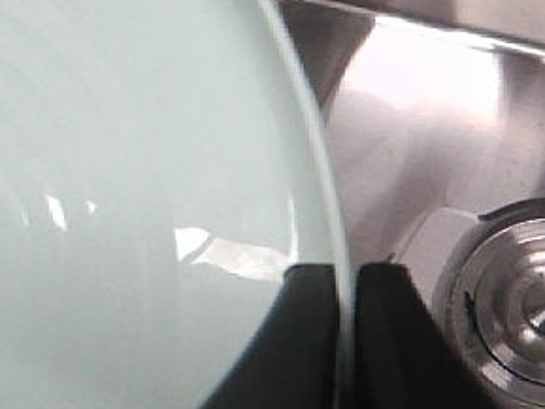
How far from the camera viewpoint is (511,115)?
587 mm

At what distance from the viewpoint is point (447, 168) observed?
1.903ft

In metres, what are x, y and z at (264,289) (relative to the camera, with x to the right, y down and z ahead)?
(-0.001, 0.014, 0.157)

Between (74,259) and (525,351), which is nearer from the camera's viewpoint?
(74,259)

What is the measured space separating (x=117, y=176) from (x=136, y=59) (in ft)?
0.070

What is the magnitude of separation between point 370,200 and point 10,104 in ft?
1.386

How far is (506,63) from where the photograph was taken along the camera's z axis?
60.9 centimetres

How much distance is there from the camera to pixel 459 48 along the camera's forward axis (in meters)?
0.627

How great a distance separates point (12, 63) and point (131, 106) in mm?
25

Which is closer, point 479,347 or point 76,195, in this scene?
point 76,195

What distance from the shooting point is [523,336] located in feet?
1.672

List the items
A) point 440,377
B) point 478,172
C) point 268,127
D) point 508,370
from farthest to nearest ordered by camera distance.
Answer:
1. point 478,172
2. point 508,370
3. point 268,127
4. point 440,377

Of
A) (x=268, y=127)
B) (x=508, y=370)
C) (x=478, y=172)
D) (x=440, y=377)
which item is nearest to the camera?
(x=440, y=377)

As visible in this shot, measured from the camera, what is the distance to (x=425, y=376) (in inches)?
3.52

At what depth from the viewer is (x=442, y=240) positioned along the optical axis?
555mm

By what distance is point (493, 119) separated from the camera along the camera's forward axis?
1.935ft

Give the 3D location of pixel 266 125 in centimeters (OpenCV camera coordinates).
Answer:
(-0.1, -1.4, 16.2)

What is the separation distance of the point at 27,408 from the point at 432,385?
0.103 m

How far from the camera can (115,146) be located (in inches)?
6.65

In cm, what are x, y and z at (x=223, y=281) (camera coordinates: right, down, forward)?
(-0.8, 1.3, 16.1)

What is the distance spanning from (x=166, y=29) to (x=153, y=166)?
25 mm

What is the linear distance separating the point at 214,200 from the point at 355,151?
0.448 metres

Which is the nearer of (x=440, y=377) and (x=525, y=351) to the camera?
(x=440, y=377)
